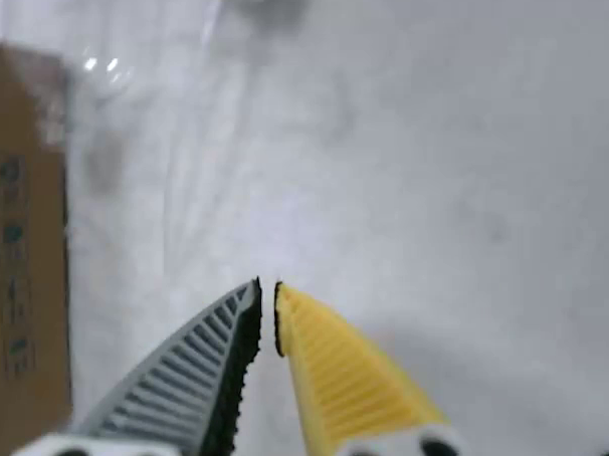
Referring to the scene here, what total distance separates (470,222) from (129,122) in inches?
5.62

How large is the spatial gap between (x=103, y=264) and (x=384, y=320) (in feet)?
0.42

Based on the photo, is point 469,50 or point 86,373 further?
point 86,373

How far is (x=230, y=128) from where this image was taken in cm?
17.8

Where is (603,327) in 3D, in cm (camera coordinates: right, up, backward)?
(9.4, -3.1, -14.4)

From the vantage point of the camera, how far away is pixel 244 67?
0.17 meters

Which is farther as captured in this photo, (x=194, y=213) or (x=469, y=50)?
(x=194, y=213)

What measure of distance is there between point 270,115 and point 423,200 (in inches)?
2.57

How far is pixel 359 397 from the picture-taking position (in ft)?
0.31

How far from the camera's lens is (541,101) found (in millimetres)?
143

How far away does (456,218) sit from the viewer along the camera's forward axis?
155 mm

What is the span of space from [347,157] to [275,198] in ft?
0.11

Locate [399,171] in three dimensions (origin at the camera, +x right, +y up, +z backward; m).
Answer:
(0.033, 0.020, -0.159)

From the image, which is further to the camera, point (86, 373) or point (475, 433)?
point (86, 373)

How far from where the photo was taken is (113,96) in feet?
0.63

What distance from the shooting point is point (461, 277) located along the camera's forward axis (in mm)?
155

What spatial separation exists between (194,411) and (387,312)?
0.09 m

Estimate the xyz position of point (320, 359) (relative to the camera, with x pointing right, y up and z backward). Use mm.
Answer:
(4, -31, -106)

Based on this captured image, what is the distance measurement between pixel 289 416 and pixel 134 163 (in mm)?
123

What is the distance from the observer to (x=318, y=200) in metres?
0.17

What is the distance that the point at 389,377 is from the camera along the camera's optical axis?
0.10m
